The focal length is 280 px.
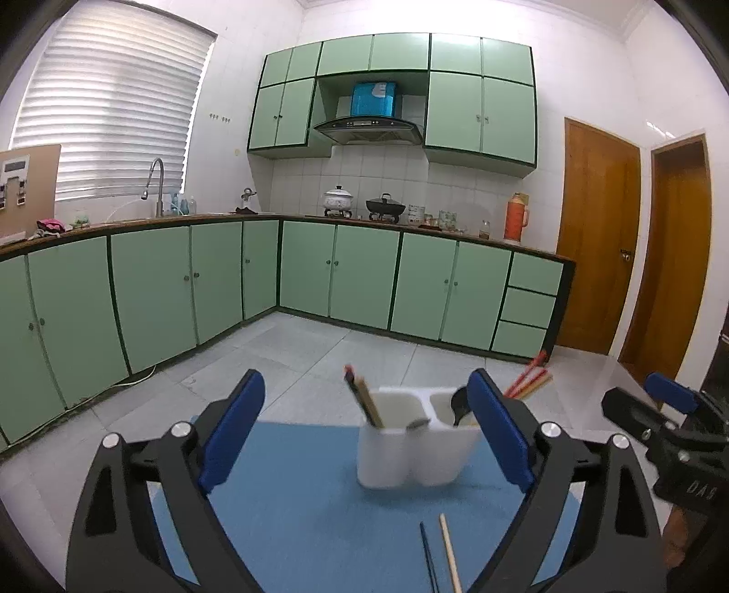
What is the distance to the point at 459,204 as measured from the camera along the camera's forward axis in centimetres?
212.6

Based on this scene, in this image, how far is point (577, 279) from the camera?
1932 mm

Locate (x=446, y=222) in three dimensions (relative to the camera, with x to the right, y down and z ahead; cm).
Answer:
(53.6, -51.5, 177.9)

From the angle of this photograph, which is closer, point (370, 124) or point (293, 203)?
point (370, 124)

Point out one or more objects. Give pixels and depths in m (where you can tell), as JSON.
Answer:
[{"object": "blue mat", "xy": [319, 511], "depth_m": 0.263}, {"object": "grey tiled floor", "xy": [296, 347], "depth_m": 1.721}, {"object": "white two-compartment utensil holder", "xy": [417, 440], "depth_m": 0.274}, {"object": "dark blue chopstick", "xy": [428, 557]}]

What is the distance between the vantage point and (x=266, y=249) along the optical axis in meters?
1.975

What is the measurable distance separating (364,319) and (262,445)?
1.704m

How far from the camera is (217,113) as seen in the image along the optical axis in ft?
5.427

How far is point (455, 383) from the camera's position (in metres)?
1.492

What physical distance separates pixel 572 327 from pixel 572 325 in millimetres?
15

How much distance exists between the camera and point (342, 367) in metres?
1.558

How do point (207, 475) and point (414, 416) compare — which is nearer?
point (207, 475)

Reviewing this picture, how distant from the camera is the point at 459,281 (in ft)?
5.754

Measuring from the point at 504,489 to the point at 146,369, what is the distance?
5.246ft

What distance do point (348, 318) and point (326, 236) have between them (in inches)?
24.65

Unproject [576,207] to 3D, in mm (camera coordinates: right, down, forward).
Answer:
(1777, -775, 1780)

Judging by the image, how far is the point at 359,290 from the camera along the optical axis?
2.001 meters

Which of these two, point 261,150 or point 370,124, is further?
point 261,150
